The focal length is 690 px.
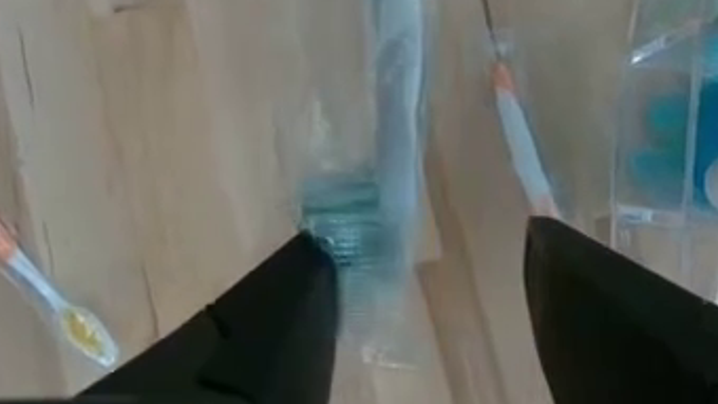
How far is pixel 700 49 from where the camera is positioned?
23.6 centimetres

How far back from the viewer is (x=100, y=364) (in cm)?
31.5

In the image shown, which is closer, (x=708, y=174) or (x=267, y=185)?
(x=708, y=174)

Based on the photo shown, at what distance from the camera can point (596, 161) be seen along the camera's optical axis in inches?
11.98

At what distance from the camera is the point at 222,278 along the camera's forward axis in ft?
1.025

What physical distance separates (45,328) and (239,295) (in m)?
0.270

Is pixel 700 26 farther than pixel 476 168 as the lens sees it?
No

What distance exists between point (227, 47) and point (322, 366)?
244 millimetres

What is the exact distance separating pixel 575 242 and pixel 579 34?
0.756 ft

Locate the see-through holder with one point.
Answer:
(655, 15)

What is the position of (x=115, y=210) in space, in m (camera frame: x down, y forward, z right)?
(0.003, 0.313, -0.109)

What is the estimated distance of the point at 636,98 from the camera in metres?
0.300

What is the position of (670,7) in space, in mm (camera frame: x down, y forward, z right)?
(-88, 300, 141)

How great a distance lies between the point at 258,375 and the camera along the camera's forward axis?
0.065 meters

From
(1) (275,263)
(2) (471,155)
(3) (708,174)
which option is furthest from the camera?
(2) (471,155)

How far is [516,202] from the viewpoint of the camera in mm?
307

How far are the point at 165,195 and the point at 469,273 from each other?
140 mm

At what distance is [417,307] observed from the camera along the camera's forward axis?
0.310 meters
